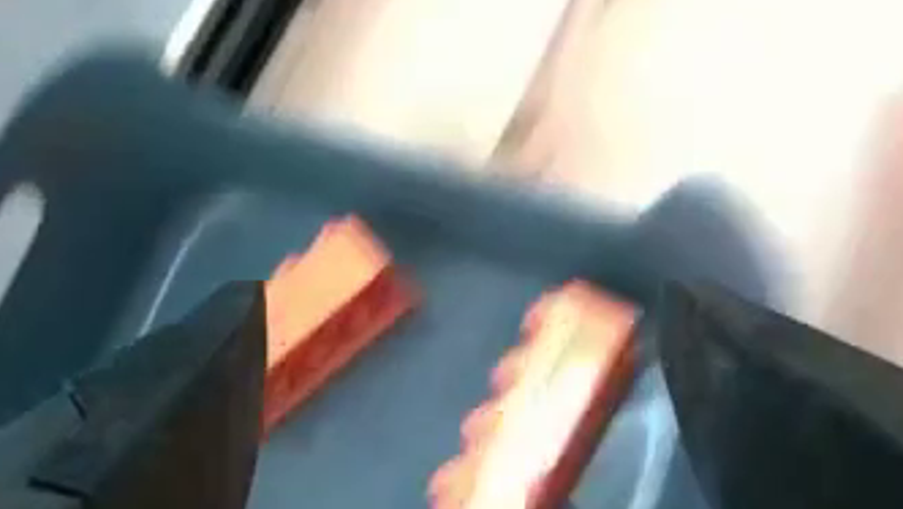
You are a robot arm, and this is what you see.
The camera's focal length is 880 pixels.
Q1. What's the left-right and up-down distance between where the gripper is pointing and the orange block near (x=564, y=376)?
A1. 3.4cm right; 6.5cm down

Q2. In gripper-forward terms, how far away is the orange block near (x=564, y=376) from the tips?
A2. 8.7cm

